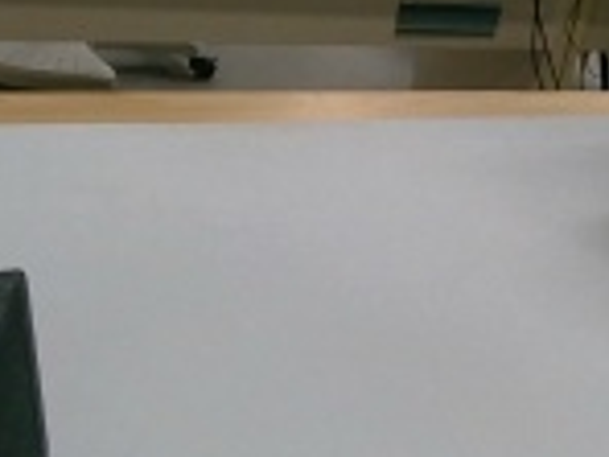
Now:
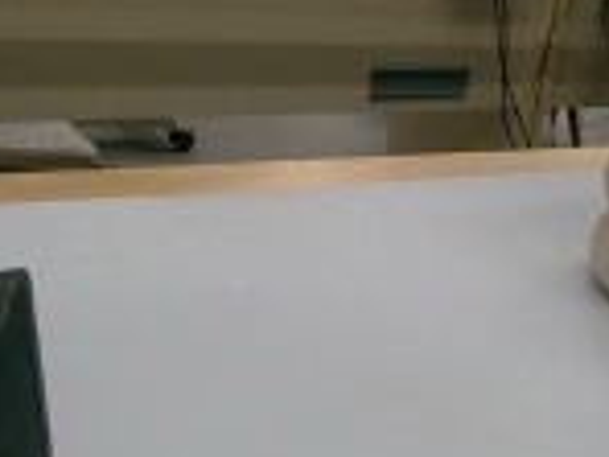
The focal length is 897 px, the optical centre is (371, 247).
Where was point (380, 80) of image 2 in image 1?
[407, 13]
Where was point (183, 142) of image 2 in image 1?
[203, 69]
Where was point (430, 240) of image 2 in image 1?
[452, 184]
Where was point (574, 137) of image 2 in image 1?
[604, 83]
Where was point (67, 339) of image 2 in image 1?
[51, 276]
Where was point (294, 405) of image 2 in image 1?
[294, 361]
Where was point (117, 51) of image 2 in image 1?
out of view
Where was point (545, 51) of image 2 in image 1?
out of view
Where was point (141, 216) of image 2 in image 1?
[142, 144]
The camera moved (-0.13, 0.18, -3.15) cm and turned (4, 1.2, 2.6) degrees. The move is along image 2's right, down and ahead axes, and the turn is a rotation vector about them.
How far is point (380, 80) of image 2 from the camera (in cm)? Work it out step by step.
In image 1: (407, 13)
Lens distortion: small
Corrected for the turn = (407, 13) rotated by (-4, -1.2, -2.6) degrees = (379, 78)
Parallax in y = 78 − 80 = -2 px, too small to triangulate
Estimated depth ≈ 166.2 cm
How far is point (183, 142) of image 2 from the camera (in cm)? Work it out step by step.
In image 1: (203, 69)
Lens distortion: small
Corrected for the turn = (203, 69) rotated by (-4, -1.2, -2.6) degrees = (179, 141)
Parallax in x = 179 − 183 = -4 px, too small to triangulate
Estimated depth ≈ 225.3 cm
